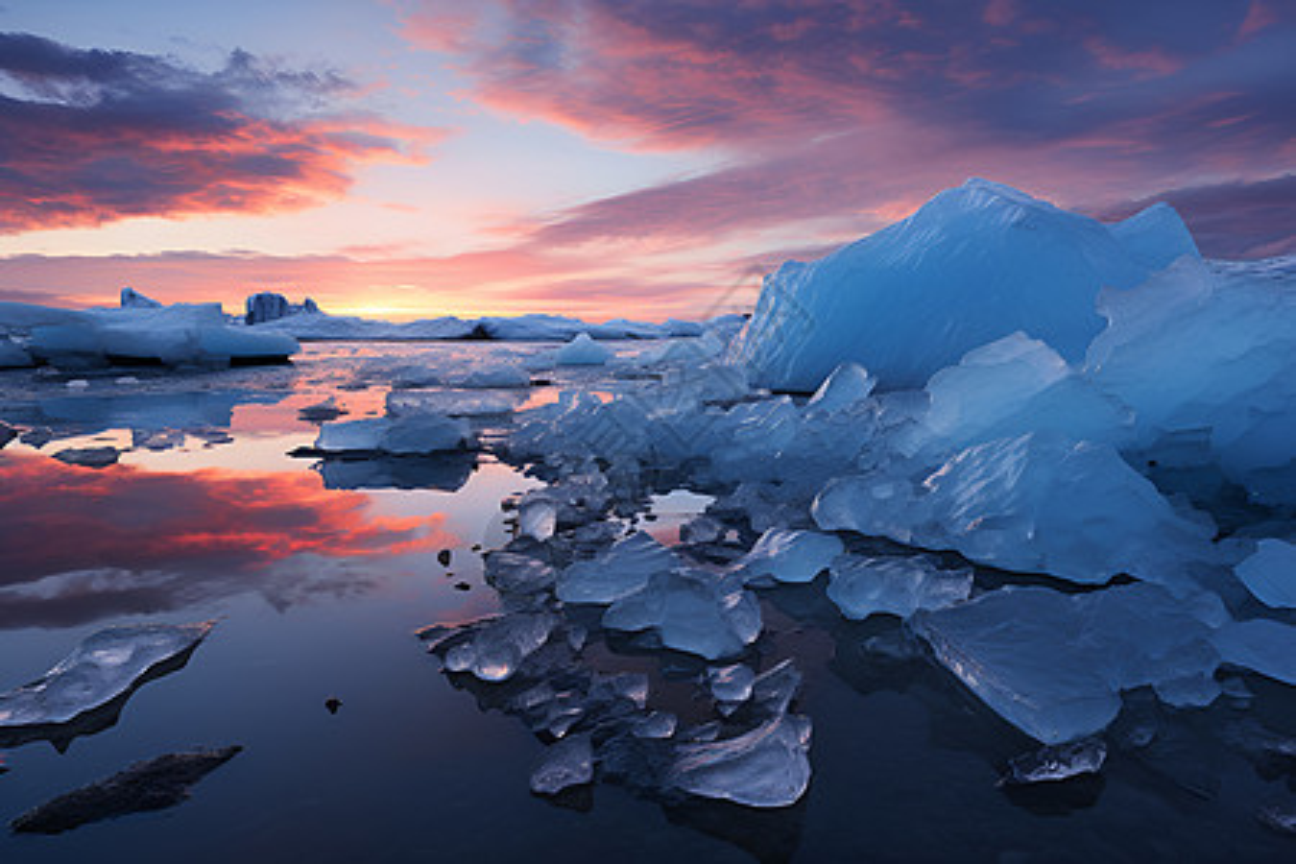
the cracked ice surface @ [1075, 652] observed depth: 2.78 m
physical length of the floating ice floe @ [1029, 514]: 2.02 m
